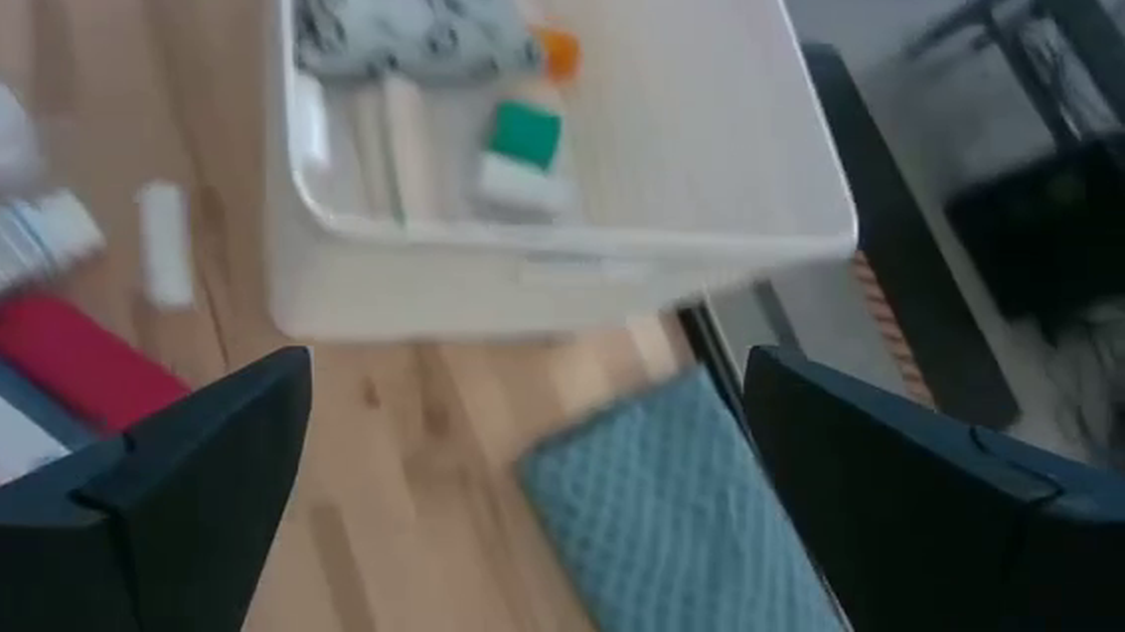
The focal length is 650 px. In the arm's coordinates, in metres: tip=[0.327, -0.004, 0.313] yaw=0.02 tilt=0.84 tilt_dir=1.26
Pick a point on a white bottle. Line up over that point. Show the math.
White bottle: pixel (26, 237)
Spot straight below the gripper: (318, 509)
Error right in the picture ≈ -0.173 m
Error up in the picture ≈ 0.126 m
Picture right, in the arm's axes = (cos(yaw), sin(yaw)) = (cos(0.02), sin(0.02)) = (1.000, 0.020)
Picture up, in the arm's axes = (-sin(yaw), cos(yaw)) = (-0.020, 1.000)
Move = error right × picture right + error up × picture up = -0.173 × (1.000, 0.020) + 0.126 × (-0.020, 1.000) = (-0.176, 0.123) m
Target = tip + move = (0.327, -0.004) + (-0.176, 0.123) = (0.151, 0.119) m
Distance to move = √((-0.176)² + 0.123²) = 0.215 m
Lined up already (within 0.02 m)? 0.215 ≥ 0.02, so no
